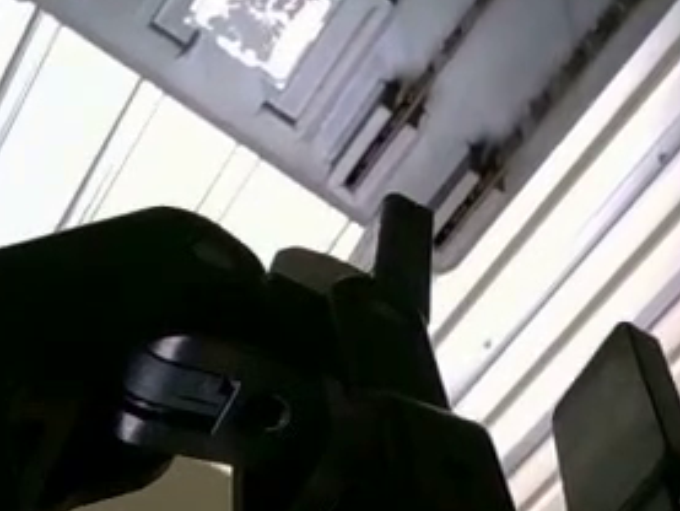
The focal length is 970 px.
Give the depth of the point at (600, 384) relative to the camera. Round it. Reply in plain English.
Relative to the camera, the point at (600, 384) sits at a depth of 6 in.
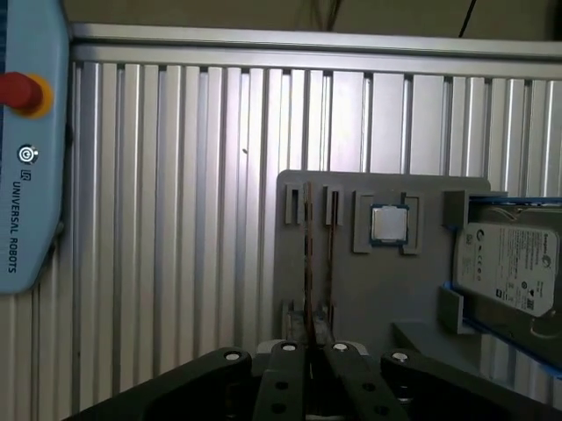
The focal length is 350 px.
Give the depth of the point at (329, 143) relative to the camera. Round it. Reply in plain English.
Relative to the camera, the point at (329, 143) sits at a depth of 13 in.
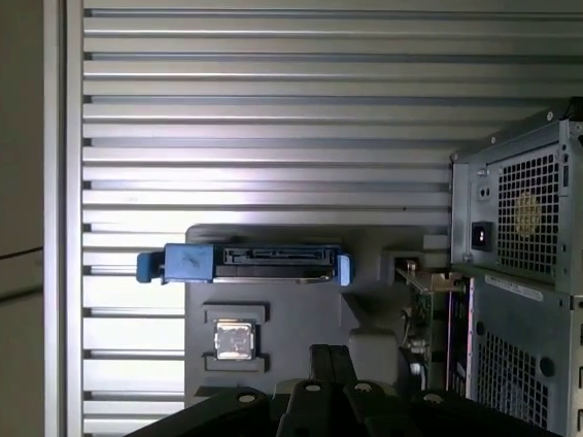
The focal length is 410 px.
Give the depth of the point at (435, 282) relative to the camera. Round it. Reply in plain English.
Relative to the camera, the point at (435, 282) sits at a depth of 10 in.
